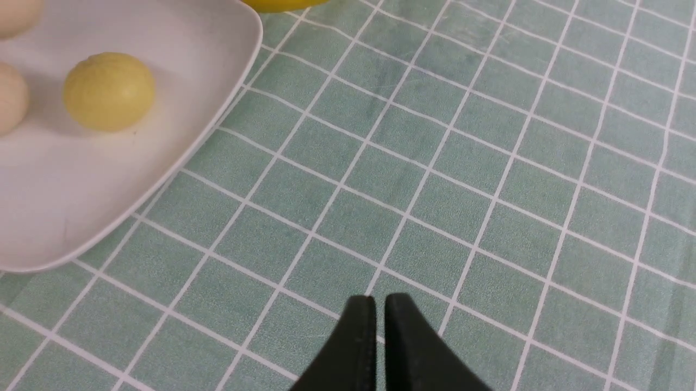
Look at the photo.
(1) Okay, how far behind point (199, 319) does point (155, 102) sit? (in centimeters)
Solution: around 6.1 centimetres
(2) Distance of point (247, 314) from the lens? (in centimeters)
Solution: around 28.9 centimetres
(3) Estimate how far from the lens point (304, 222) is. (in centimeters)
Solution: around 31.7 centimetres
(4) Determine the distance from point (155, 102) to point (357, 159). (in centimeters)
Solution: around 14.7 centimetres
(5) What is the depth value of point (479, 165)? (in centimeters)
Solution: around 34.7 centimetres
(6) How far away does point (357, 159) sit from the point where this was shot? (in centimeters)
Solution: around 34.2 centimetres
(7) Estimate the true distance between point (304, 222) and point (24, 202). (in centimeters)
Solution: around 17.3 centimetres
